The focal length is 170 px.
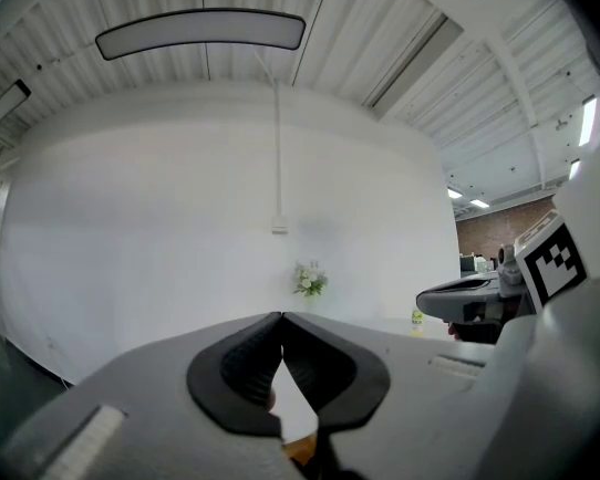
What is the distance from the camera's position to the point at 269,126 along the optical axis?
3.252 feet

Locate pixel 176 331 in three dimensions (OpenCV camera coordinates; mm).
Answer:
(-637, 497, 683)

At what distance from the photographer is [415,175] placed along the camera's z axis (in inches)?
53.65

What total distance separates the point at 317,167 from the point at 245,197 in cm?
51.2

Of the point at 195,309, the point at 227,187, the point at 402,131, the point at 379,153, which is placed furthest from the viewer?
the point at 402,131

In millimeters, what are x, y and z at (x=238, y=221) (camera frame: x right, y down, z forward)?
(-330, -98, 855)

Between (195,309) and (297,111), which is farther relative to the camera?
(297,111)

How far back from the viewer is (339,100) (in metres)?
1.242

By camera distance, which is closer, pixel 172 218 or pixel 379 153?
pixel 172 218

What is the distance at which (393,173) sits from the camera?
4.141ft

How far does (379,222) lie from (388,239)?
135 millimetres

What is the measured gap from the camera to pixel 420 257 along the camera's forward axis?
4.006 ft

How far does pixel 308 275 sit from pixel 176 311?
2.324 feet

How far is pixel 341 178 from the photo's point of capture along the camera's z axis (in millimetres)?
1088

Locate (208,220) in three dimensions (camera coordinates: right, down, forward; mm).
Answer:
(-487, -103, 808)

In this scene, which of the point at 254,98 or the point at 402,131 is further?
the point at 402,131

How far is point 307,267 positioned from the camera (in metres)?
0.782

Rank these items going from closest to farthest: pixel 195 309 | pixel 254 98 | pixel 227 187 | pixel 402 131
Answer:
1. pixel 195 309
2. pixel 227 187
3. pixel 254 98
4. pixel 402 131

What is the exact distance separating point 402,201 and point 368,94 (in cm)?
106.3

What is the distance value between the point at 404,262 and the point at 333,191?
2.441 ft

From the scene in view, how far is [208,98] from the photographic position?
0.889 metres

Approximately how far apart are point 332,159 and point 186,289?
1211mm

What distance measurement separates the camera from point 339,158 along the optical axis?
111.1cm
